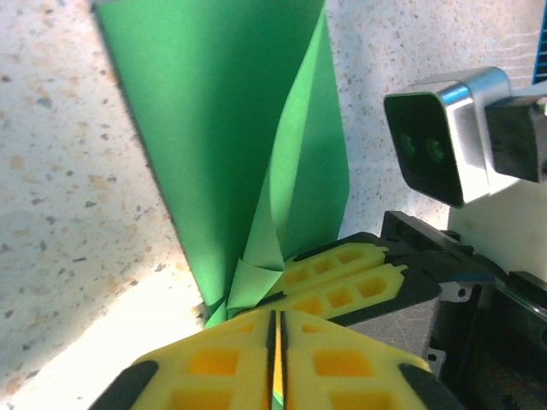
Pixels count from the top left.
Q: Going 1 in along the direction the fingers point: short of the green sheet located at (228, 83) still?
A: yes
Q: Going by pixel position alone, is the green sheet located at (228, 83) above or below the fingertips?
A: above
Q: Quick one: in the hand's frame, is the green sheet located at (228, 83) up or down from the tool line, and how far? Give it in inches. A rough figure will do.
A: up: 2
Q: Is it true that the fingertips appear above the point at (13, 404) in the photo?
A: yes
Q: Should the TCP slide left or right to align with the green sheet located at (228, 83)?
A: left
